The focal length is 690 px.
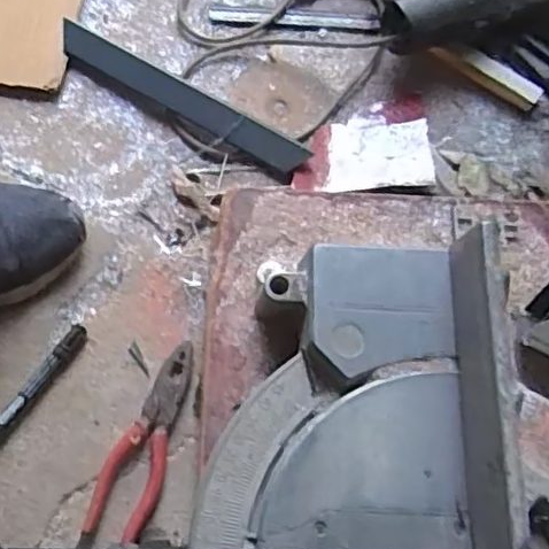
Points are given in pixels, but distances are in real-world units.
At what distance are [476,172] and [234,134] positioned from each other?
0.774 feet

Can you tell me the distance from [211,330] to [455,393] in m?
0.204

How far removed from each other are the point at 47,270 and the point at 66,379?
0.101 meters

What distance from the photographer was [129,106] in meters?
0.690

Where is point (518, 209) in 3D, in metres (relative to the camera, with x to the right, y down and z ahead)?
(0.222, -0.061, 0.661)

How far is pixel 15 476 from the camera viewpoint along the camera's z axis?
1.930 feet

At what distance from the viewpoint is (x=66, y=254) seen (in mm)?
618

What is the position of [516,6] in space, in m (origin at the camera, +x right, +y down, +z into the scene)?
(0.231, -0.261, 0.691)

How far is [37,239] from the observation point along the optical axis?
0.597 metres

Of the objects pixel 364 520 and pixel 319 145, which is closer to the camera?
pixel 364 520

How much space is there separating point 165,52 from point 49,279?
27.3cm

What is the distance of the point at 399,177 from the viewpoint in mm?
665

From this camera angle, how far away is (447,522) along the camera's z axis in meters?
0.503

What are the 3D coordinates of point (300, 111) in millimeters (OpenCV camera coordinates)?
(24, -168, 710)

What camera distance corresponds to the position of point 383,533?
0.493 metres

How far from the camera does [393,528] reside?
0.494 meters

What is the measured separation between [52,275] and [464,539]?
404 mm

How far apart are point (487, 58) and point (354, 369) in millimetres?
379

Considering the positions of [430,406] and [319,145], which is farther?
[319,145]

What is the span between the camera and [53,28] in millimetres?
708
